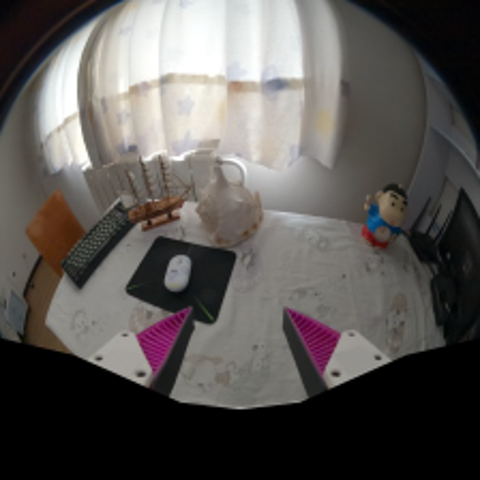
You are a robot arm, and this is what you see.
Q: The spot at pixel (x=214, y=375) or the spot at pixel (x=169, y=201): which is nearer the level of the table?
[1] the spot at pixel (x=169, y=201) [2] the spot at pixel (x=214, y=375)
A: 2
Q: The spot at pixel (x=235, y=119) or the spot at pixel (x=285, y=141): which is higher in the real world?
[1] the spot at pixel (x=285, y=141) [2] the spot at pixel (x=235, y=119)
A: 2
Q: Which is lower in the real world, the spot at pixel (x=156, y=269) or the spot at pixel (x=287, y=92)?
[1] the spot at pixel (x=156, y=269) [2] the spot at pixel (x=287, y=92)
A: 1
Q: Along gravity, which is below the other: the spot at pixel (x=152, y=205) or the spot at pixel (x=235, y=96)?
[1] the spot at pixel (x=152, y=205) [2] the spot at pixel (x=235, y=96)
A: 1
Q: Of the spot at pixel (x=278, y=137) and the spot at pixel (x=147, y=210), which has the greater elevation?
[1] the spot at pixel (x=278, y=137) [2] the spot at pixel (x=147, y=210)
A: 1
